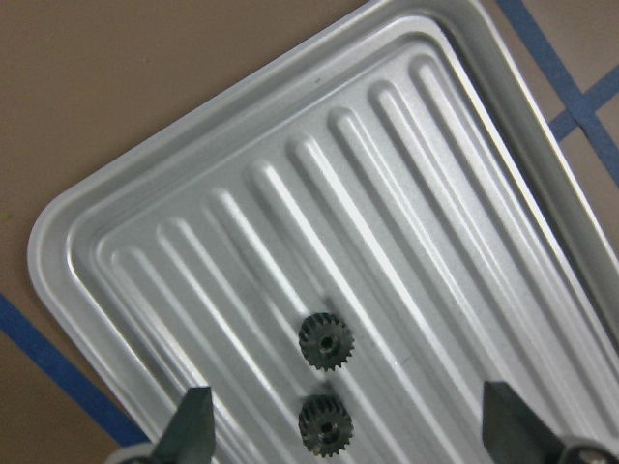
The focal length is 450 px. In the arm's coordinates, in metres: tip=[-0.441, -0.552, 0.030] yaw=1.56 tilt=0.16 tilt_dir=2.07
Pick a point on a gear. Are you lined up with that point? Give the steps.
Gear: pixel (325, 338)
Where the gripper would land: (334, 376)
Offset right in the picture ≈ -0.002 m
Offset up in the picture ≈ 0.014 m
Picture right, in the arm's axes = (cos(yaw), sin(yaw)) = (cos(1.56), sin(1.56)) = (0.011, 1.000)
Picture up, in the arm's axes = (-sin(yaw), cos(yaw)) = (-1.000, 0.011)
Move = offset right × picture right + offset up × picture up = -0.002 × (0.011, 1.000) + 0.014 × (-1.000, 0.011) = (-0.014, -0.002) m
Goal = tip + move = (-0.441, -0.552) + (-0.014, -0.002) = (-0.455, -0.554) m
Distance to move = √((-0.014)² + (-0.002)²) = 0.014 m
Lined up (within 0.02 m)? 0.014 < 0.02, so yes
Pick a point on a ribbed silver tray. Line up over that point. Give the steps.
Ribbed silver tray: pixel (349, 184)
Where the gripper would land: (334, 376)
Offset right in the picture ≈ 0.009 m
Offset up in the picture ≈ 0.077 m
Picture right, in the arm's axes = (cos(yaw), sin(yaw)) = (cos(1.56), sin(1.56)) = (0.011, 1.000)
Picture up, in the arm's axes = (-sin(yaw), cos(yaw)) = (-1.000, 0.011)
Move = offset right × picture right + offset up × picture up = 0.009 × (0.011, 1.000) + 0.077 × (-1.000, 0.011) = (-0.077, 0.010) m
Goal = tip + move = (-0.441, -0.552) + (-0.077, 0.010) = (-0.518, -0.542) m
Distance to move = √((-0.077)² + 0.010²) = 0.078 m
Lined up before moving (within 0.02 m)? 0.078 ≥ 0.02, so no
